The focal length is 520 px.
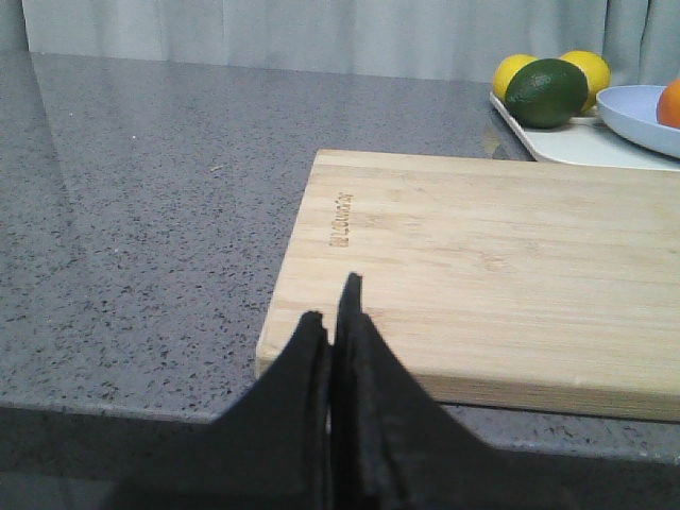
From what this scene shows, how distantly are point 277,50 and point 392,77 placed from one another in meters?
0.170

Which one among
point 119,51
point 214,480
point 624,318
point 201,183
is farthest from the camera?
point 119,51

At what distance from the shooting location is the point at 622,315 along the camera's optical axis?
23.1 centimetres

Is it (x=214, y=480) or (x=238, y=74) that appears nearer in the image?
(x=214, y=480)

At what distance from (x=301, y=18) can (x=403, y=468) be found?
0.749 meters

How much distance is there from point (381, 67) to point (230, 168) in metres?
0.422

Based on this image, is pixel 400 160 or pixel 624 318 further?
pixel 400 160

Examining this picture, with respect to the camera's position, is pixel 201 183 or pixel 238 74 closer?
pixel 201 183

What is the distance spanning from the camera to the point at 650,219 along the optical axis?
31.9 cm

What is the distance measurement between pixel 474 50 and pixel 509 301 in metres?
0.586

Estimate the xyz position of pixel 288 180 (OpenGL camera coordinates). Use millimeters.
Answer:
(-40, 39, -393)

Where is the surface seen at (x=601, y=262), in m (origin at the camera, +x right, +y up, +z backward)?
(0.134, -0.016, -0.269)

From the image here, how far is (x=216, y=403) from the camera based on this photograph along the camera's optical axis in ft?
0.640

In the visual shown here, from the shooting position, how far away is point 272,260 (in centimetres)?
28.8

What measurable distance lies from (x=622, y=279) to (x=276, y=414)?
0.235 m

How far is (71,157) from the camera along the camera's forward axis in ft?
1.359

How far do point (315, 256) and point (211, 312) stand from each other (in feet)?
0.185

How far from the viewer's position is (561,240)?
0.950 feet

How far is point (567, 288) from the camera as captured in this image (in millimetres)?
247

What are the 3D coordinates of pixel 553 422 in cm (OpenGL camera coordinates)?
(7.8, -7.0, -19.3)

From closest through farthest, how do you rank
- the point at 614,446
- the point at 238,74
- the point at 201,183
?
the point at 614,446
the point at 201,183
the point at 238,74

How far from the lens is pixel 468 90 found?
70.2 centimetres

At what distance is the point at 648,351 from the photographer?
0.210 meters
